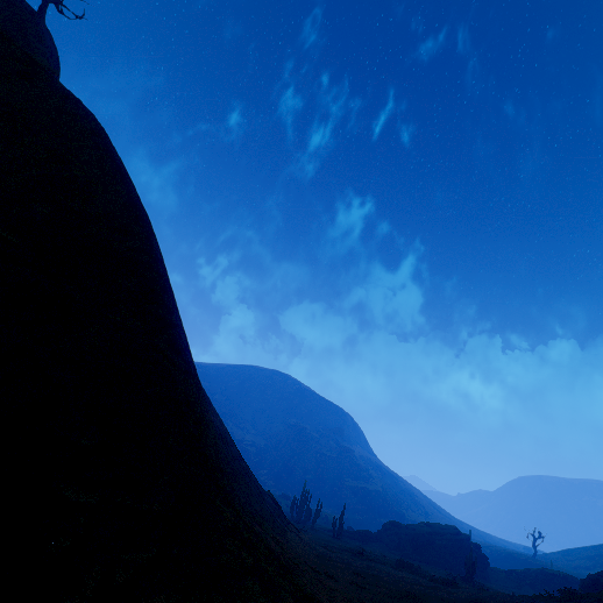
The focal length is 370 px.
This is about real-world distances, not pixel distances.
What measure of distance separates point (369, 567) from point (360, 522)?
6158 cm

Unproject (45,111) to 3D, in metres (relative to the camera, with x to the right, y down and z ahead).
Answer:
(-7.24, -5.45, 10.97)

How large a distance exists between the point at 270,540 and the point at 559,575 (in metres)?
57.4

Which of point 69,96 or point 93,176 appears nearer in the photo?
point 93,176

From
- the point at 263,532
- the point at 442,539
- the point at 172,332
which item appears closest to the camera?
the point at 172,332

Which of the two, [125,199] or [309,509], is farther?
[309,509]

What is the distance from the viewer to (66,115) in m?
11.4

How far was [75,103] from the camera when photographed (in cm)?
1204

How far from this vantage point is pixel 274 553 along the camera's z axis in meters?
9.04

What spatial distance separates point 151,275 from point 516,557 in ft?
312

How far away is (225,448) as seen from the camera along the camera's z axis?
765 inches

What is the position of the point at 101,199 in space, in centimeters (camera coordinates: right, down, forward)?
(-561, -291, 1086)

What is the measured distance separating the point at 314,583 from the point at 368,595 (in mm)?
5192

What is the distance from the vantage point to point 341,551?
3084cm

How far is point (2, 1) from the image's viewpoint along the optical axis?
17.7 meters

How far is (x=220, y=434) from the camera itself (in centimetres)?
1995

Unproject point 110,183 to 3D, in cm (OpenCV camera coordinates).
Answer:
(-566, -355, 1141)

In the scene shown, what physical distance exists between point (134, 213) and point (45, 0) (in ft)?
67.8

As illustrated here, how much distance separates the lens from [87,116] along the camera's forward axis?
12.0m

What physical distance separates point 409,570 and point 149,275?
32331 millimetres

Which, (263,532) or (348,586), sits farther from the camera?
(348,586)

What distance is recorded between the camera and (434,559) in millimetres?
46797

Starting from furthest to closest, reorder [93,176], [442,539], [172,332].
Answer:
[442,539], [93,176], [172,332]
